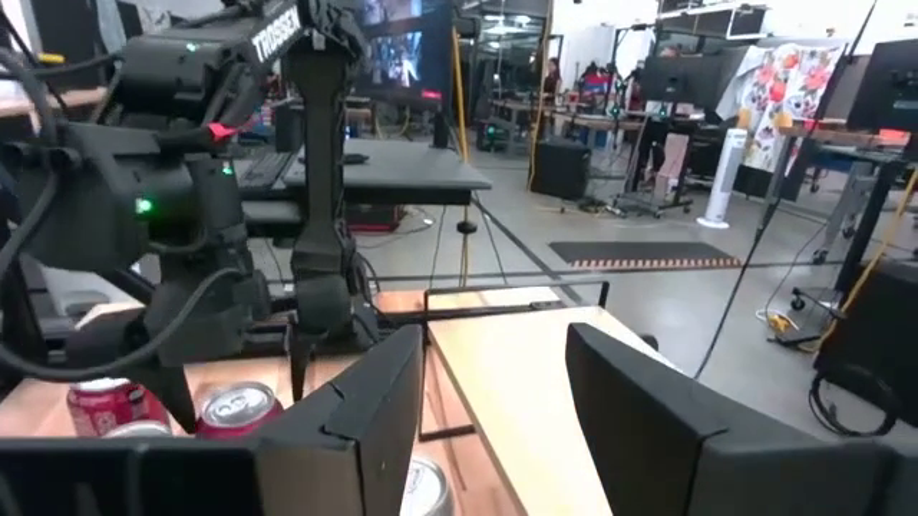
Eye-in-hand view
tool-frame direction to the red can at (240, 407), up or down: down
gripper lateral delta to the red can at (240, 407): 177mm left
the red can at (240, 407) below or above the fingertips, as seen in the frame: below
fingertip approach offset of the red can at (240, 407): 198mm
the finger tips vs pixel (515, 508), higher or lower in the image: higher
